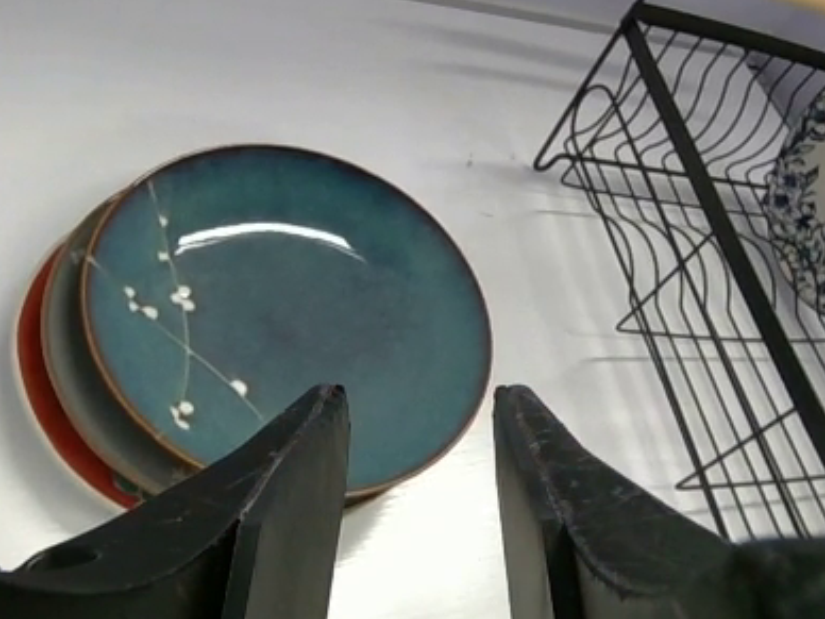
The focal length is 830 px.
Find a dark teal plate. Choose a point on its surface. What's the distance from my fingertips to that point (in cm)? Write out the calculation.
Where the fingertips would meet: at (417, 398), depth ≈ 14.9 cm
Dark teal plate: at (254, 275), depth ≈ 45.1 cm
Ahead = object depth - fingertip depth = 45.1 - 14.9 = 30.2 cm
Right of the fingertips ≈ -10.1 cm
Down from the fingertips ≈ -3.4 cm
Straight-line distance = √(ahead² + right² + down²) = √(30.2² + (-10.1)² + (-3.4)²) = 32.0 cm
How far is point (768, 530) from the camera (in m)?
0.565
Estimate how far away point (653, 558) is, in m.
0.072
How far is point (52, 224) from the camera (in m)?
0.451
